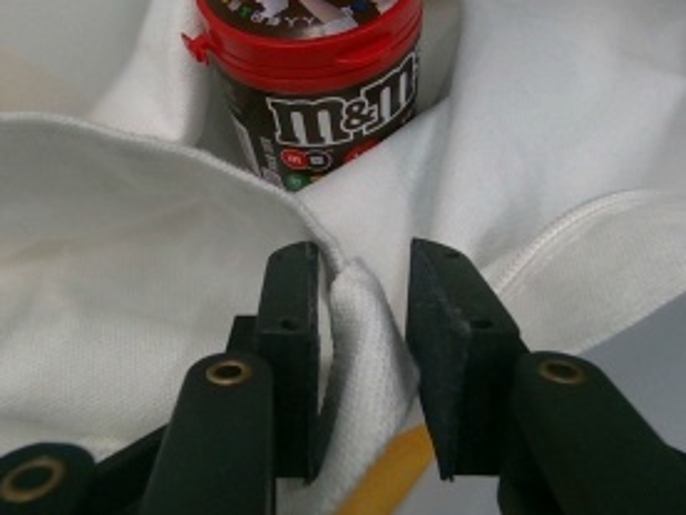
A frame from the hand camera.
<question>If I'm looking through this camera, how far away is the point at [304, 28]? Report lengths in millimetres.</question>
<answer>The point at [304, 28] sits about 134 millimetres away.</answer>
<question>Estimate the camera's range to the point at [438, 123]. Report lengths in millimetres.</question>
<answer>The depth is 167 millimetres.</answer>
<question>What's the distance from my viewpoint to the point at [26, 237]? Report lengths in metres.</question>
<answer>The depth is 0.104 metres.</answer>
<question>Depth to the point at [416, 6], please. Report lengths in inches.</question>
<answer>About 5.6 inches from the camera.</answer>
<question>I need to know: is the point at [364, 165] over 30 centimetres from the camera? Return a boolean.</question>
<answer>false</answer>
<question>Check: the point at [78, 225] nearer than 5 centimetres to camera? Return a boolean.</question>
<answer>false</answer>
